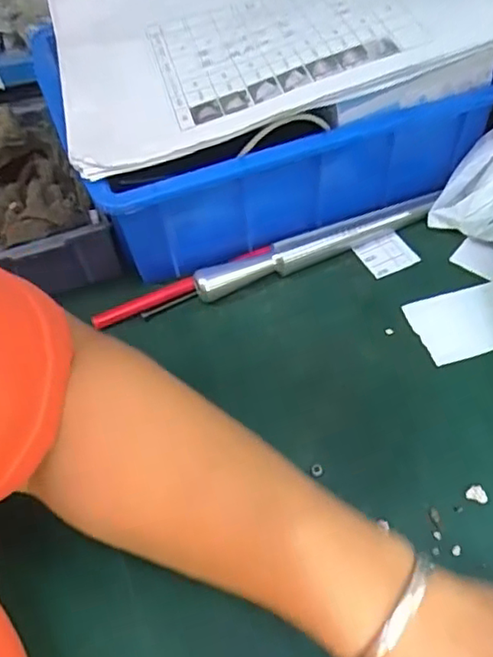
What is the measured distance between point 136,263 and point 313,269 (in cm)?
13.0

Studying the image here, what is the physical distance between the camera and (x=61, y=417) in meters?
0.241

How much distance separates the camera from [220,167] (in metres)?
0.377

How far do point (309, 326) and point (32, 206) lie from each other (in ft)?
0.670

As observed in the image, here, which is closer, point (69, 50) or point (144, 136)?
point (144, 136)

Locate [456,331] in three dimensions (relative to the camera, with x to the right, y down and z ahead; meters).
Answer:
(0.142, 0.003, 0.386)

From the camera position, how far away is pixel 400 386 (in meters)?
0.368

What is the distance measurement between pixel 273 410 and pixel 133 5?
1.134ft

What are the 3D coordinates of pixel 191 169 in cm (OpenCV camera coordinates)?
(-3.2, -9.6, 38.0)

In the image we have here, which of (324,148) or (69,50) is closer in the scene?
(324,148)

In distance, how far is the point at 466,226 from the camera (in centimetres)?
41.8

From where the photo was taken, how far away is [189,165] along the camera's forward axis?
1.243ft

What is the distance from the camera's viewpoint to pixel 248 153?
384mm

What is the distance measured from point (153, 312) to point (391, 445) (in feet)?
0.619

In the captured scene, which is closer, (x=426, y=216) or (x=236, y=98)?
(x=236, y=98)

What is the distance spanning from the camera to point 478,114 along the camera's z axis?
410 mm

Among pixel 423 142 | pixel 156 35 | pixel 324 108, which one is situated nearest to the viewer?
pixel 324 108

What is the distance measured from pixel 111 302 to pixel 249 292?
0.315 ft

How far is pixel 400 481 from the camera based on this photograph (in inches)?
12.93

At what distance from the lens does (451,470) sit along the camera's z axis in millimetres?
327

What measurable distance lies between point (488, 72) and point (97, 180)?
26.4 centimetres

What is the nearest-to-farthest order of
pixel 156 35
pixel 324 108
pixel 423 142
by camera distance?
pixel 324 108
pixel 423 142
pixel 156 35

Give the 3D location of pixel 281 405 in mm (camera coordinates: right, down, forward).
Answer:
(23, 50, 370)
